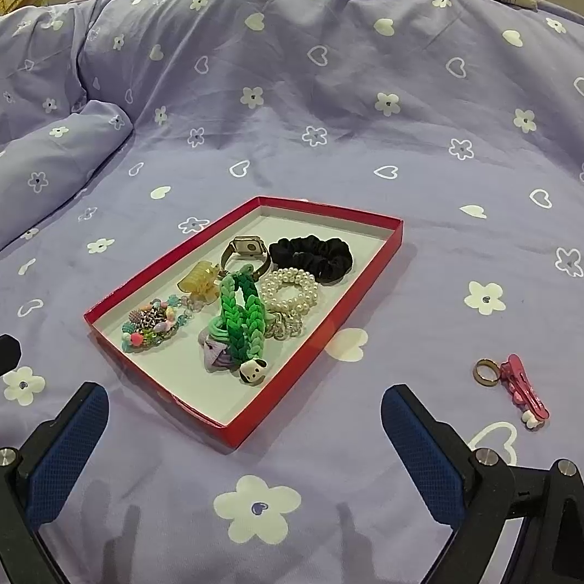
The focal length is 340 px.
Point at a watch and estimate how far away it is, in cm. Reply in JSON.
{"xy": [248, 250], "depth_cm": 38.5}
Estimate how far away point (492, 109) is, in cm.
37.5
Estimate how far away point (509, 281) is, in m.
0.253
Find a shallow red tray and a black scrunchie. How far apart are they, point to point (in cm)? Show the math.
Shallow red tray: pixel (366, 270), depth ≈ 28.1 cm
Black scrunchie: pixel (313, 255), depth ≈ 33.2 cm
Gap in the image plane ≈ 4.2 cm
Depth gap = 33.2 - 28.1 = 5.1 cm
Distance = √(gap in the image plane² + depth gap²) = √(4.2² + 5.1²) = 6.6 cm
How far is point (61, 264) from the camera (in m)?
0.448
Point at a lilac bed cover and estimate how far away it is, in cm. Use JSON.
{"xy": [290, 93], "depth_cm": 51.2}
